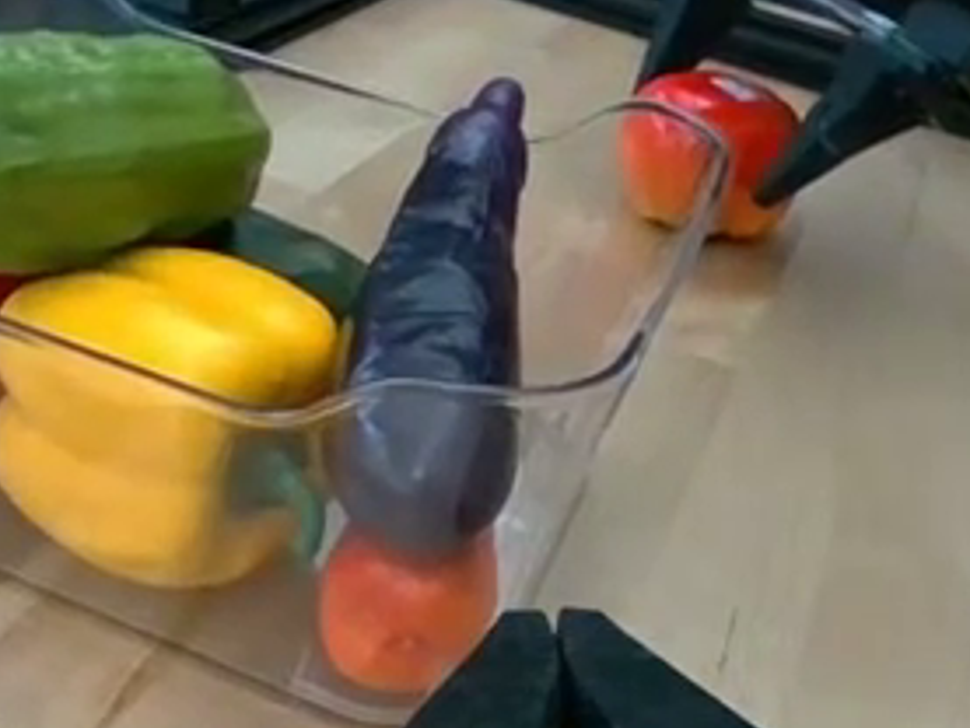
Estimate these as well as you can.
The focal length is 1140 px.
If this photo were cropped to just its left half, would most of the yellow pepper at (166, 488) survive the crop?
Yes
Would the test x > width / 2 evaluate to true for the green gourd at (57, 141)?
No
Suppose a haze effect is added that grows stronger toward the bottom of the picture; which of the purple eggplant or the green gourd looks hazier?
The purple eggplant
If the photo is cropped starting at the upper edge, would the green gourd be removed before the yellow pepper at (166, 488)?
Yes
